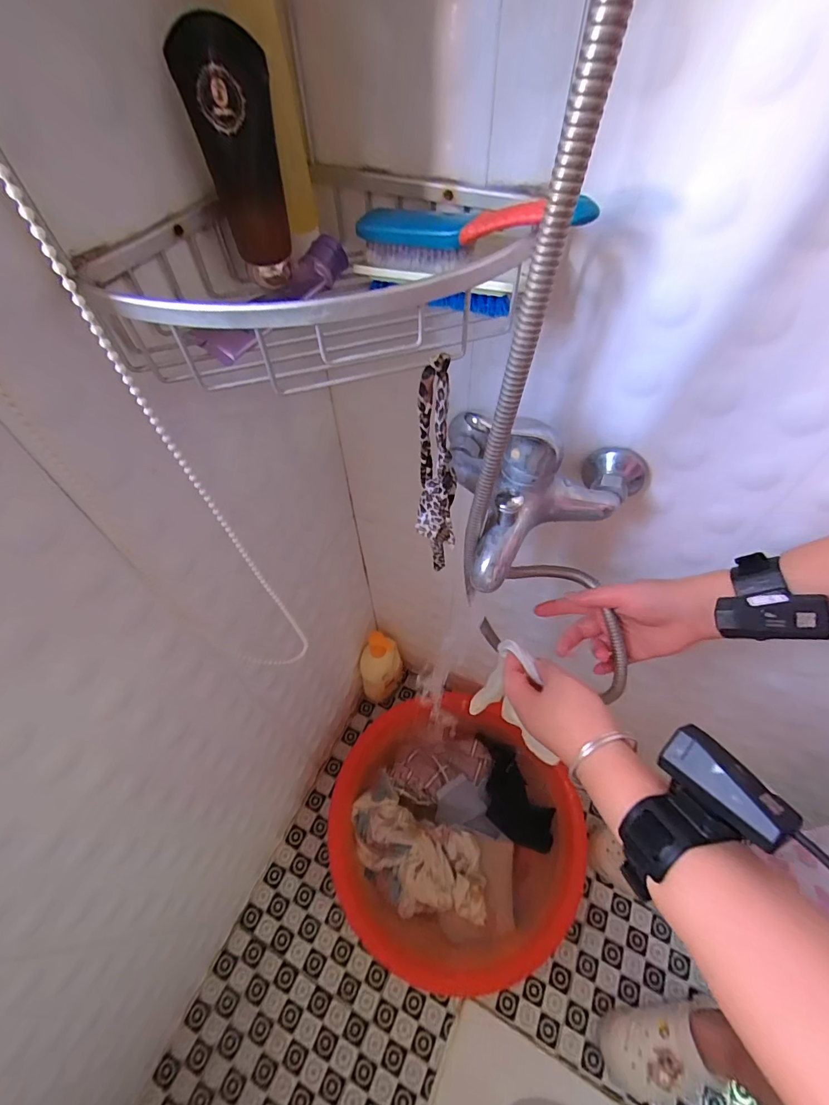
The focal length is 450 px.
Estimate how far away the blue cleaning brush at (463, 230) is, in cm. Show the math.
Opposite edges: (356, 232), (598, 216)
Actual size across the view: about 15.9 cm
Size in the image = sqrt((598 - 356)^2 + (232 - 216)^2) = 243 px
Distance = focal length * actual size / size in the image = 450 * 15.9 / 243 = 29.4 cm
